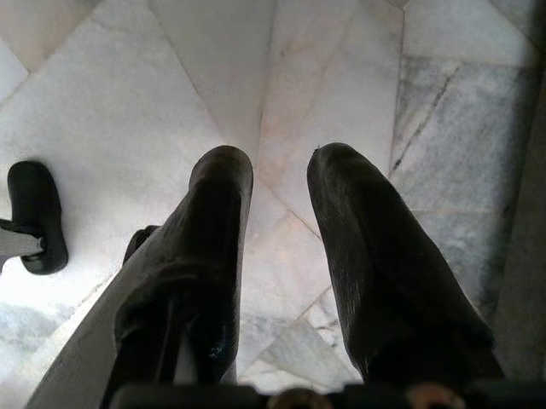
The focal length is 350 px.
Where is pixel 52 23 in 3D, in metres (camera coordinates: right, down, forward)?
(-0.369, -0.296, 0.577)

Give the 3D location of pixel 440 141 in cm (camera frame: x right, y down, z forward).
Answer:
(32.6, -11.5, 67.0)

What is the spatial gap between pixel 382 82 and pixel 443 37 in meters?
0.144

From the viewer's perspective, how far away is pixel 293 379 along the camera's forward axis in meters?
0.698

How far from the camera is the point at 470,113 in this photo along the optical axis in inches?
26.25

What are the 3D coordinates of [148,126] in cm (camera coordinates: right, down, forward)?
(-21.6, -12.8, 59.9)

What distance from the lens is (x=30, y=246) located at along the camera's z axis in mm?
550

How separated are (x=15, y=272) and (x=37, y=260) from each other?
0.076 meters

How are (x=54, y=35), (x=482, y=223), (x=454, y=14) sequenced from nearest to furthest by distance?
(x=54, y=35), (x=454, y=14), (x=482, y=223)

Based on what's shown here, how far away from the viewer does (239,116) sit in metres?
0.615

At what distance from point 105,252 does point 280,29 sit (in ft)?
1.664

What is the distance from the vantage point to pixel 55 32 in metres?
0.578

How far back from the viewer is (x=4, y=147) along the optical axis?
0.583 metres

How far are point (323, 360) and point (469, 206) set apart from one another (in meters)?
0.427

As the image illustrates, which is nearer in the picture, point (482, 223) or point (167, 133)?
point (167, 133)

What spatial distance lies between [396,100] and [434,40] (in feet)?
0.440

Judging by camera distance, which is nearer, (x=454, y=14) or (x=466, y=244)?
(x=454, y=14)

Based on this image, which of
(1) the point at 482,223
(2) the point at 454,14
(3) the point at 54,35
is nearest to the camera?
(3) the point at 54,35

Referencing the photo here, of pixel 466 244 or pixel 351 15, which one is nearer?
pixel 351 15

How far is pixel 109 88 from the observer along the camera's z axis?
590 mm

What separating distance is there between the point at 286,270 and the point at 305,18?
0.466m

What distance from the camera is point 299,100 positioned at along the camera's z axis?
627 mm

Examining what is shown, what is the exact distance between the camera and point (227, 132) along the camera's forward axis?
0.615 m
